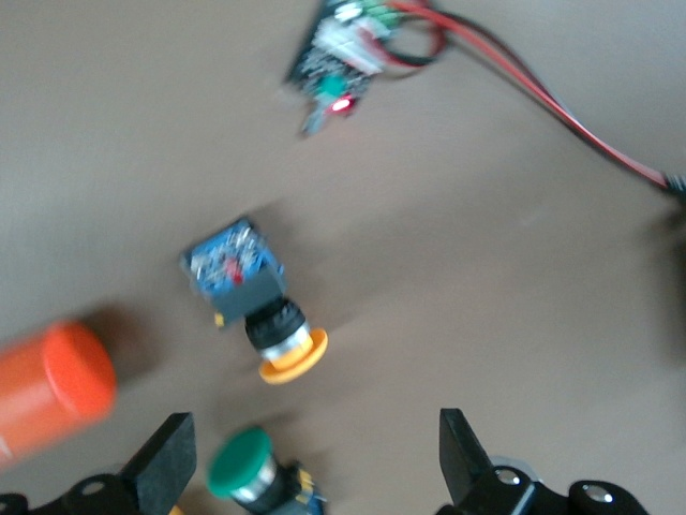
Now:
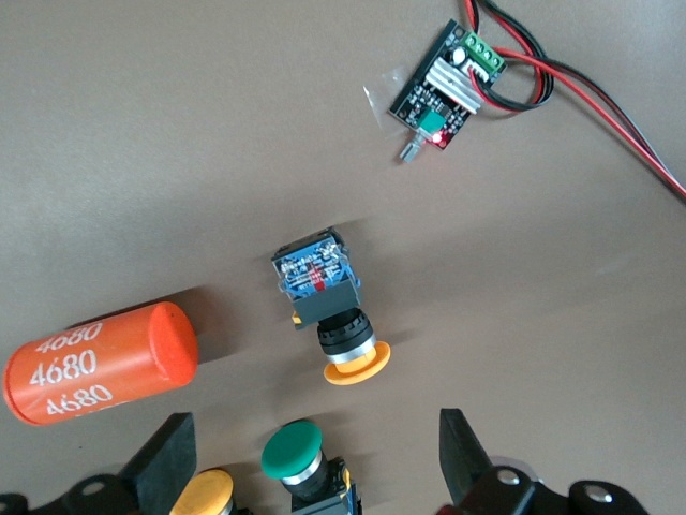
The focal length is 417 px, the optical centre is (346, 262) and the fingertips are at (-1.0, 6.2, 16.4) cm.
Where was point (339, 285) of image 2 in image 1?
[259, 274]
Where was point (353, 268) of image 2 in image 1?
[274, 255]
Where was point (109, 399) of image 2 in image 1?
[7, 453]
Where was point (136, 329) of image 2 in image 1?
[28, 361]
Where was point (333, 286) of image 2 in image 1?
[253, 276]
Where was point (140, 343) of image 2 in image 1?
[36, 377]
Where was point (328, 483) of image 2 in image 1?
[283, 488]
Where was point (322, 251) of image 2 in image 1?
[234, 239]
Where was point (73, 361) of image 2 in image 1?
out of view
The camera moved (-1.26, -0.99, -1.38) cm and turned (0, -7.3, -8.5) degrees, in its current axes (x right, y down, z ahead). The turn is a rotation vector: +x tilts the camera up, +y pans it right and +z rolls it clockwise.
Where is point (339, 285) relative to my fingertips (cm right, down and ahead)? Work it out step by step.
In image 1: (259, 274)
Lens distortion: small
Without the rotation = (259, 274) rotated by (0, 7.3, 8.5) degrees = (312, 265)
Shift in x = 312 - 339 = -27 px
Pixels from centre = 312 - 346 = -34 px
Depth = (focal length * move right - pixels from centre * move ahead) / shift = (417 * (-1.26) - (-34) * (-1.38)) / (-27) = (-525.42 - 46.92) / (-27) = -572.34 / (-27) = 21.2 cm
Right of the camera = (x - centre x) * depth / focal length = (339 - 346) * 21.2 / 417 = -0.4 cm
Down from the camera = (y - centre y) * depth / focal length = (285 - 262) * 21.2 / 417 = 1.2 cm
From the fingertips = (right, down, depth) - fingertips = (-0.4, 1.2, 21.2) - (-1.0, 6.2, 16.4) = (0.6, -5.0, 4.8) cm
Between the fingers? no
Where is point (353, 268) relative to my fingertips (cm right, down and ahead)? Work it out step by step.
In image 1: (274, 255)
Lens distortion: small
Without the rotation = (274, 255) rotated by (0, 7.3, 8.5) degrees = (329, 249)
Shift in x = 329 - 353 = -24 px
Pixels from centre = 329 - 346 = -17 px
Depth = (focal length * move right - pixels from centre * move ahead) / shift = (417 * (-1.26) - (-17) * (-1.38)) / (-24) = (-525.42 - 23.46) / (-24) = -548.88 / (-24) = 22.9 cm
Right of the camera = (x - centre x) * depth / focal length = (353 - 346) * 22.9 / 417 = 0.4 cm
Down from the camera = (y - centre y) * depth / focal length = (268 - 262) * 22.9 / 417 = 0.3 cm
From the fingertips = (right, down, depth) - fingertips = (0.4, 0.3, 22.9) - (-1.0, 6.2, 16.4) = (1.4, -5.9, 6.5) cm
Between the fingers? no
